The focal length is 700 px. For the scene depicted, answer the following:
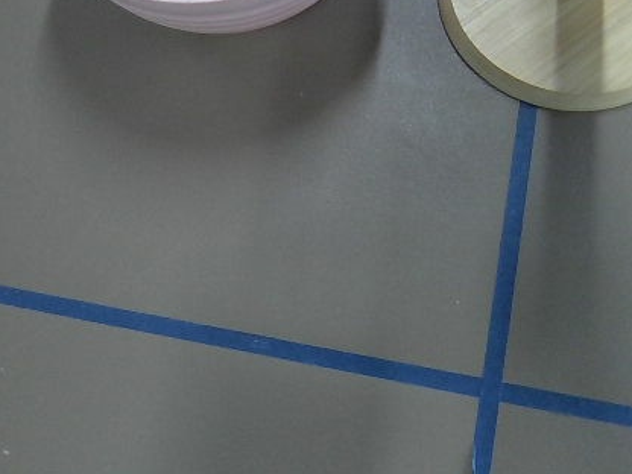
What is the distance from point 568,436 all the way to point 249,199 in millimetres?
208

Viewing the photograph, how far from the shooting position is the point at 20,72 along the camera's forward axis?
420mm

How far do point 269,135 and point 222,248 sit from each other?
2.77 inches

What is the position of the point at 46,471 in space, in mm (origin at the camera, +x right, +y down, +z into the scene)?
(-141, 123, 368)

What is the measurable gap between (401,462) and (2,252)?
248 mm

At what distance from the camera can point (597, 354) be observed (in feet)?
1.203

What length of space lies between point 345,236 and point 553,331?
0.120 metres

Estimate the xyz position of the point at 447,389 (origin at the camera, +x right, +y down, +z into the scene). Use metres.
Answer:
(0.068, 0.079, 0.367)

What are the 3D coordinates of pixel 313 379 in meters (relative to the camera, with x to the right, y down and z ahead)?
(-0.001, 0.075, 0.372)

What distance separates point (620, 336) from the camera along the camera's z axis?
0.368 m

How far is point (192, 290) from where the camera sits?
38.6 centimetres

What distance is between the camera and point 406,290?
14.92 inches

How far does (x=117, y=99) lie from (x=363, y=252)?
6.77 inches

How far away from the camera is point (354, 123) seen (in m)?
0.401

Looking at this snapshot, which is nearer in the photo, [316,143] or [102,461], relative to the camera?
[102,461]

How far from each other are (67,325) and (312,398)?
0.459 feet

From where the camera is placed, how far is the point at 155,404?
0.373 metres

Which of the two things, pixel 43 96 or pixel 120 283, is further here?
pixel 43 96

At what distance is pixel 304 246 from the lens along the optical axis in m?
0.387

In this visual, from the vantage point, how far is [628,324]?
1.211 ft

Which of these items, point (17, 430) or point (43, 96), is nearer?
point (17, 430)
